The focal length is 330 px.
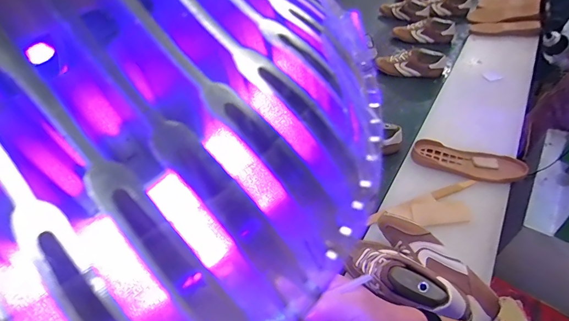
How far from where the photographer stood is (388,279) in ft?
1.76

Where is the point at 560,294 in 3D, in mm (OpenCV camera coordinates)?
(709, 344, 857)

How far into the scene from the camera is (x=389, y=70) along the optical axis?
133.1 centimetres

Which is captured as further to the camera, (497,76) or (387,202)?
(497,76)

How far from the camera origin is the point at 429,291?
19.33 inches

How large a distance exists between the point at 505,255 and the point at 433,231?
298 millimetres

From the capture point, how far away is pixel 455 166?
2.781 feet

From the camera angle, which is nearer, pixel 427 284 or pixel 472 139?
pixel 427 284

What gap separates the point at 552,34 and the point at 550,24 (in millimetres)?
1096

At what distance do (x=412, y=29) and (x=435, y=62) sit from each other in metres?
0.32

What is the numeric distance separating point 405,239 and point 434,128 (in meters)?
0.95

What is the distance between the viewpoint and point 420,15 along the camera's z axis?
159.7cm

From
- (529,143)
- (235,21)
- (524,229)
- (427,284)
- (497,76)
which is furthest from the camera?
(529,143)

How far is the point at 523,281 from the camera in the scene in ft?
2.92

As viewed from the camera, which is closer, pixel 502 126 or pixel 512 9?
pixel 502 126

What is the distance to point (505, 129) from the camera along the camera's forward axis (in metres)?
1.26

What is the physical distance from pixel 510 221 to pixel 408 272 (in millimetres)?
491

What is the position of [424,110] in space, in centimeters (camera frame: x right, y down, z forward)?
(45.3, -16.3, 108.0)

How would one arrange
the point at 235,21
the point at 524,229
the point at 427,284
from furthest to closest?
the point at 524,229 → the point at 427,284 → the point at 235,21

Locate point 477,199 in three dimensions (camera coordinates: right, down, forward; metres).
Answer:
(0.455, 0.091, 0.786)

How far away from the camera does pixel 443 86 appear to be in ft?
4.31

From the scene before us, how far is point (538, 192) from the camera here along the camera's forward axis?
3.108 ft

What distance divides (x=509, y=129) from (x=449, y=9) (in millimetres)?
745
